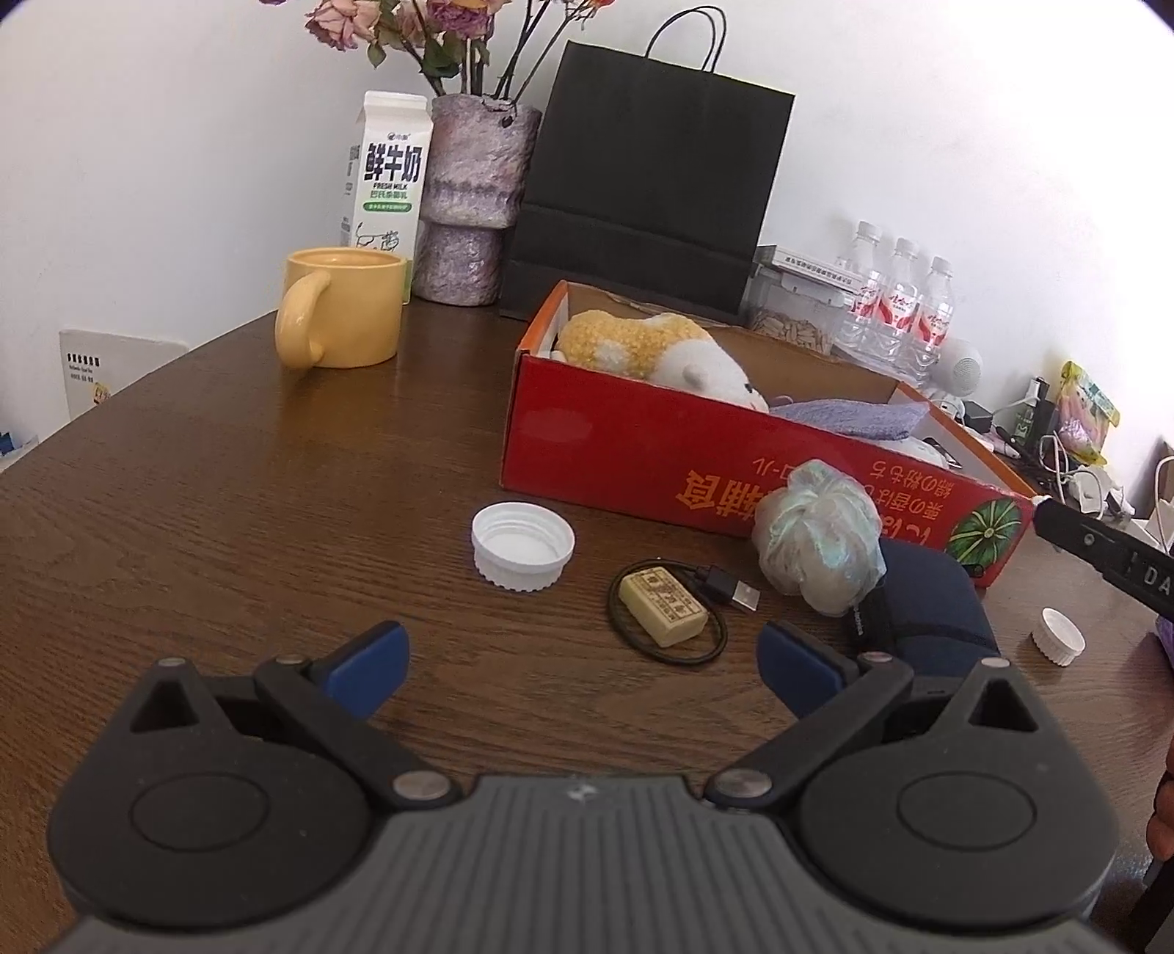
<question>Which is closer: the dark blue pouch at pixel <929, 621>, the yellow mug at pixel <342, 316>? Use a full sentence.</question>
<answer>Measured from the camera, the closer of the dark blue pouch at pixel <929, 621> and the yellow mug at pixel <342, 316> is the dark blue pouch.</answer>
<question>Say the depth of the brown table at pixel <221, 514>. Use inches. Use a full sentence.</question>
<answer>From where the picture was taken, the brown table at pixel <221, 514> is about 8.1in away.</answer>
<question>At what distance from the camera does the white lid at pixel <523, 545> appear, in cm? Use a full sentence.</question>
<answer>The range from the camera to the white lid at pixel <523, 545> is 21.4cm.</answer>
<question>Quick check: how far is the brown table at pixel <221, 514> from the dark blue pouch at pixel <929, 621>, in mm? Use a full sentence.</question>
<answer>The vector from the brown table at pixel <221, 514> to the dark blue pouch at pixel <929, 621> has a length of 306mm.</answer>
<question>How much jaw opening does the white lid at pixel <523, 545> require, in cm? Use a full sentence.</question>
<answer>The estimated width of the white lid at pixel <523, 545> is 4.0cm.</answer>
